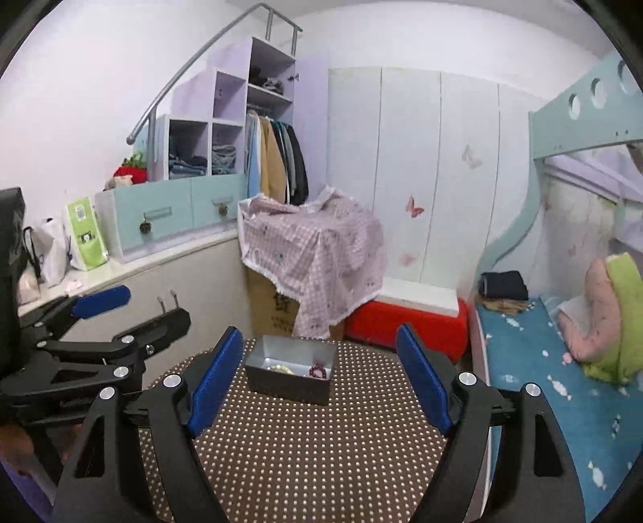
<question>Give the depth of point <345, 274> relative to the camera.</question>
<answer>1.25 meters.</answer>
<question>Which has the lower depth value, point <286, 304> or point <267, 345>?</question>
<answer>Point <267, 345>.</answer>
<question>Work out how far point <289, 403> is from the camera's viewpoint.</question>
<answer>0.38 meters.</answer>
<question>Estimate how far from the lens point <274, 156> is.</question>
<answer>1.34 meters.</answer>
